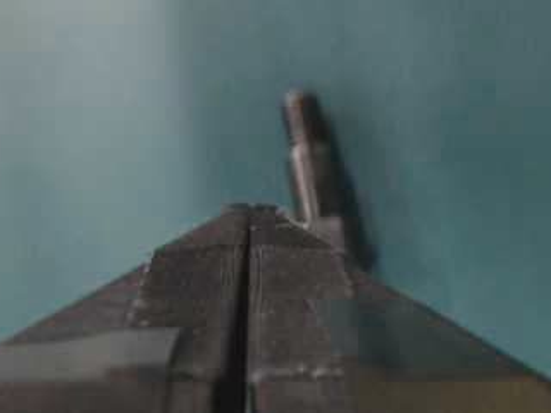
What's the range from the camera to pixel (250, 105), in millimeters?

317 millimeters

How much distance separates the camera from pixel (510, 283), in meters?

0.301 meters

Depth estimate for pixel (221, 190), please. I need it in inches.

12.4 inches

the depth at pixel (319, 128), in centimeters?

31.3 centimeters

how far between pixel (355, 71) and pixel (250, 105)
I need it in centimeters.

3.1 centimeters

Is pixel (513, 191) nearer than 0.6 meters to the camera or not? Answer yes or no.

yes

